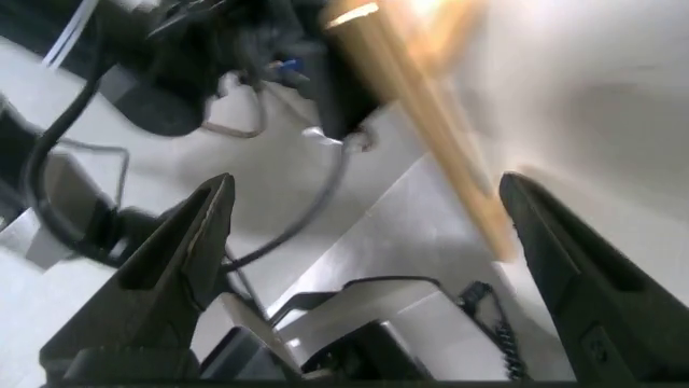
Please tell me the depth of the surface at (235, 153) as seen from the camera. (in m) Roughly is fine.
The surface at (235, 153) has a depth from the camera of 0.70 metres.
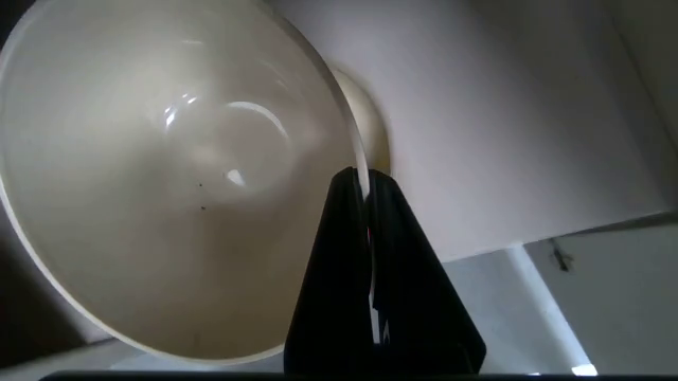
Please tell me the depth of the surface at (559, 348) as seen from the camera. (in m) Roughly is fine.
The surface at (559, 348) has a depth from the camera of 0.57 metres.
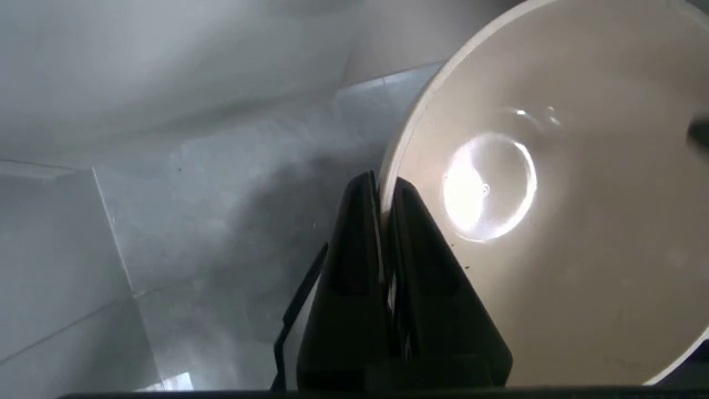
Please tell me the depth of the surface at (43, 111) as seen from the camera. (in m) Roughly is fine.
The surface at (43, 111) has a depth from the camera of 0.35 metres.
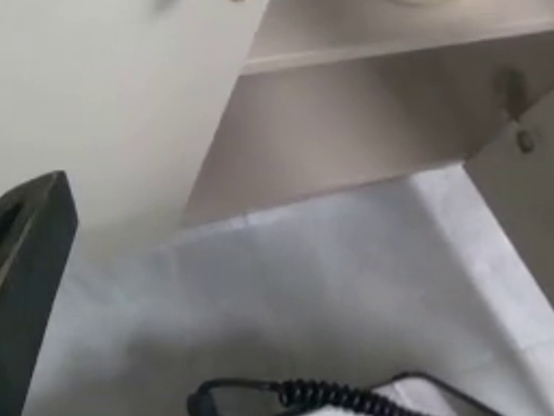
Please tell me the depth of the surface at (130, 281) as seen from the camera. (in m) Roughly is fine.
The surface at (130, 281) has a depth from the camera of 0.81 metres.
